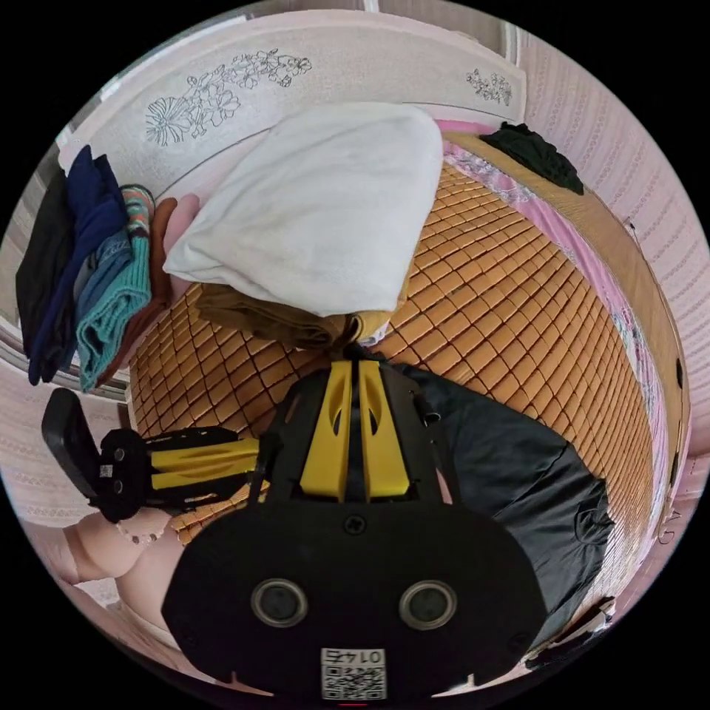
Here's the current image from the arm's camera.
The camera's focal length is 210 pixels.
Depth of the spot at pixel column 332, row 527 from the viewer, in cm?
Answer: 4.3 cm.
Estimate the distance from the camera to the spot at pixel column 446, row 369. Measure in cm.
Answer: 25.9 cm.
distance the spot at pixel column 237, row 247 and the spot at pixel column 332, row 527
Measure in cm.
Answer: 22.5 cm.
Tell me the distance from the viewpoint to the spot at pixel column 323, row 183. Measure in cm.
Answer: 16.5 cm.
Estimate depth: the spot at pixel column 367, row 196. Measure in cm.
Answer: 16.8 cm.
Checking: how far is the spot at pixel column 484, row 245 from my camera right now, in cm?
Answer: 31.5 cm.
